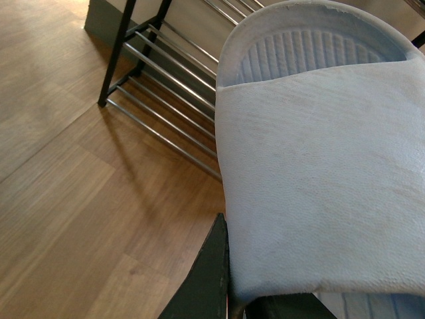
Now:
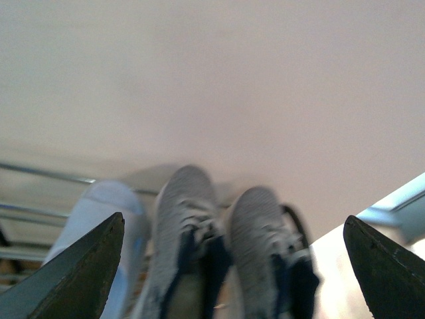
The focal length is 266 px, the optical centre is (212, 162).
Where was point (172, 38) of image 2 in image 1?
out of view
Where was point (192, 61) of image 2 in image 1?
out of view
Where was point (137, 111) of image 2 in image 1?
out of view
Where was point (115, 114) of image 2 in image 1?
out of view
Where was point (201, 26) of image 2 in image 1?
out of view
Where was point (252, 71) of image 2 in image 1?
out of view
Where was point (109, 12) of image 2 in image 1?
out of view
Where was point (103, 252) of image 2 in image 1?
on the gripper
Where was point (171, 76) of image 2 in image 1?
out of view
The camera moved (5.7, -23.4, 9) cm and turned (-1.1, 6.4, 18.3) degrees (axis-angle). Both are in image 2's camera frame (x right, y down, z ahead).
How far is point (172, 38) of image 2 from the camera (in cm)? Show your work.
Match in image 1: out of view, so can't triangulate
Depth ≈ 26.2 cm
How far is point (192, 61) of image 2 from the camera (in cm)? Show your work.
Match in image 1: out of view, so can't triangulate
Depth ≈ 27.9 cm
